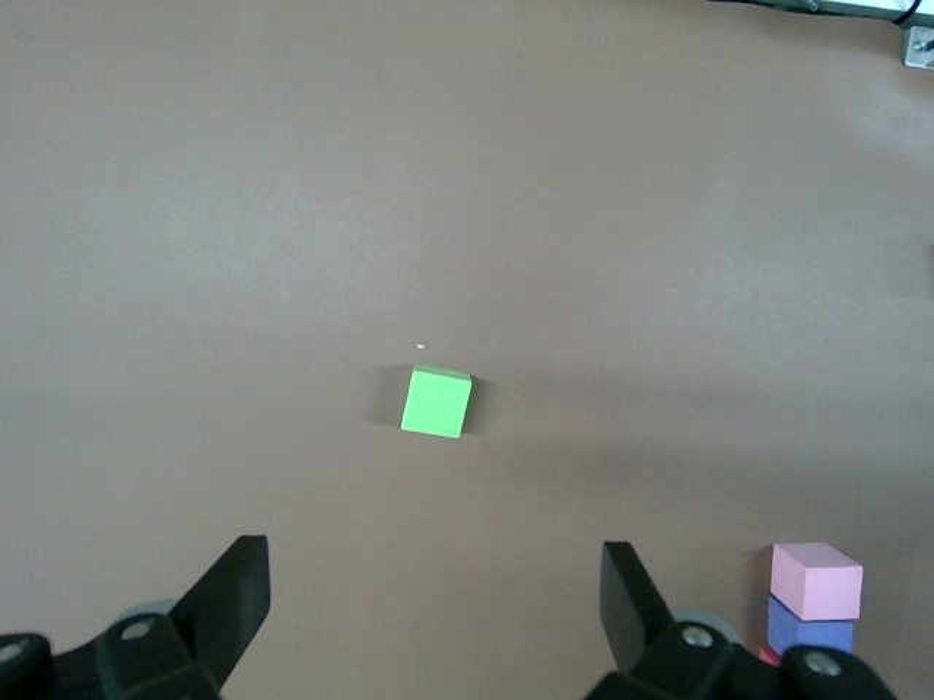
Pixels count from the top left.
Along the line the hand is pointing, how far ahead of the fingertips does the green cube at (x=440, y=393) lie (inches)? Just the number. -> 15.7
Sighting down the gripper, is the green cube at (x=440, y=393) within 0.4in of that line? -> No.
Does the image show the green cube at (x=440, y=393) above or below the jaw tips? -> Above.
